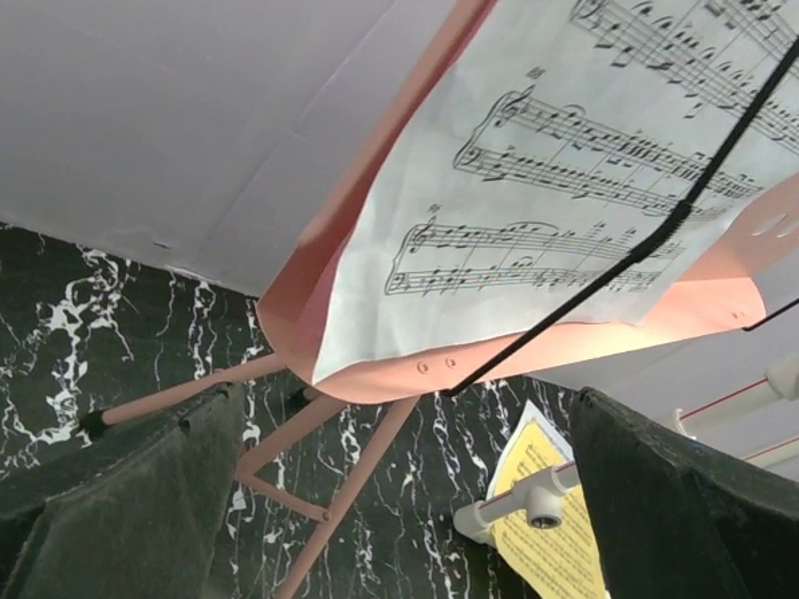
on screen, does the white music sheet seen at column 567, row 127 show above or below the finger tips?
above
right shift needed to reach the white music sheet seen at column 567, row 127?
yes
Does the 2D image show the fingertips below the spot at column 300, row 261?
yes
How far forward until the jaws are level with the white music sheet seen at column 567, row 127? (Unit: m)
0.050 m
